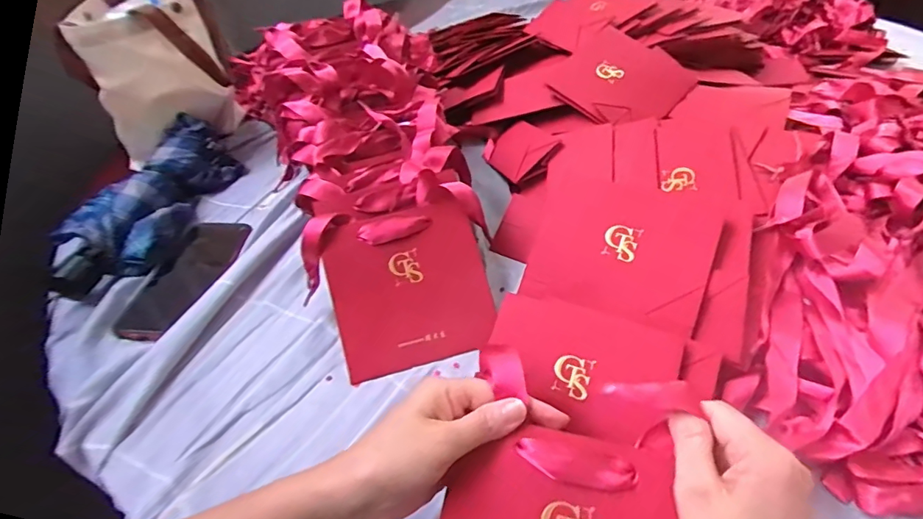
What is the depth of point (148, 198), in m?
0.535
